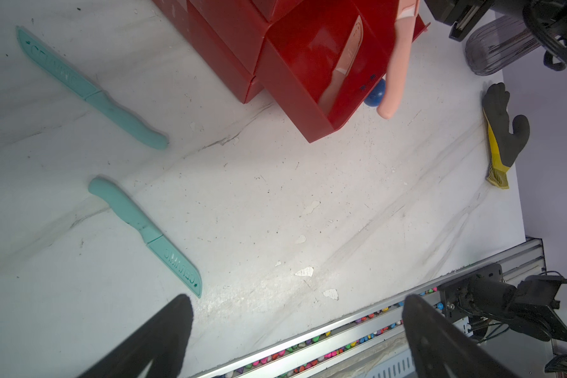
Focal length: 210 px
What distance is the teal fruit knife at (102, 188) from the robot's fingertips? about 10.3 inches
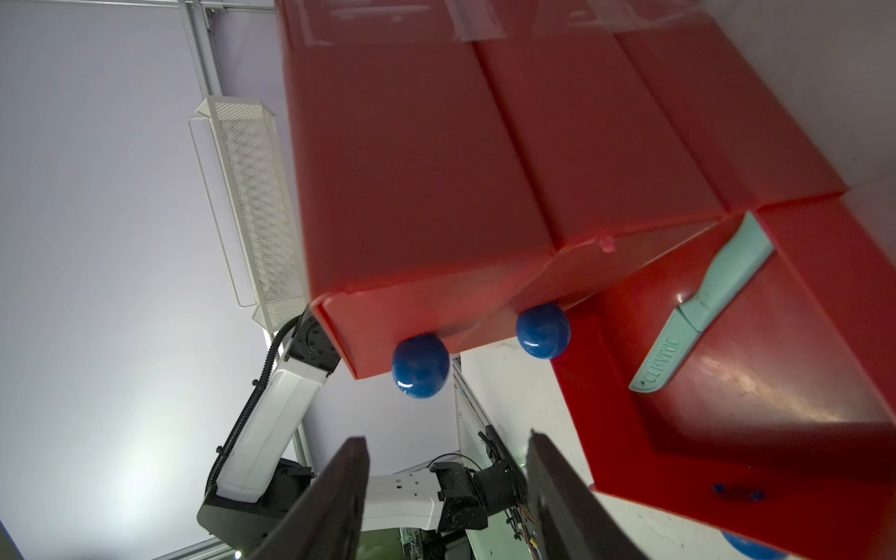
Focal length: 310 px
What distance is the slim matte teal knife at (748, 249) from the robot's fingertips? about 7.3 inches
